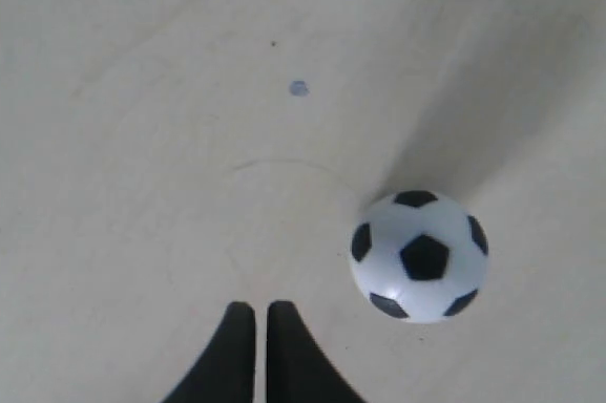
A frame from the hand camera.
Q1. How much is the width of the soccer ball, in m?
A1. 0.032 meters

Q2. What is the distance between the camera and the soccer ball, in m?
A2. 0.124 meters

